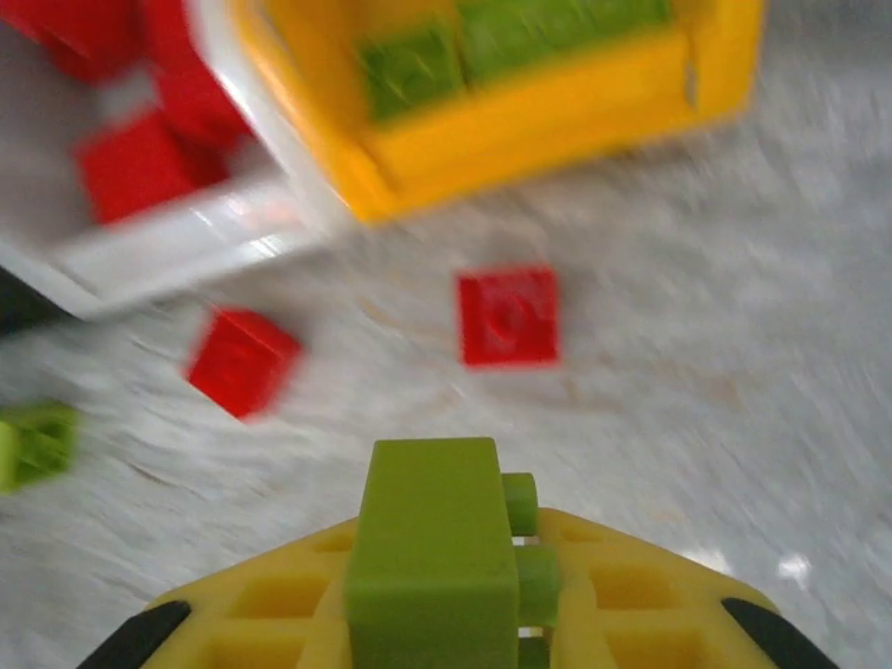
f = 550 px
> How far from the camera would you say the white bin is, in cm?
17.5 centimetres
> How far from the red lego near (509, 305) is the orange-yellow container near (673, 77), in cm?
7.9 centimetres
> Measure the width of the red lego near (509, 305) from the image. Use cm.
3.1 centimetres
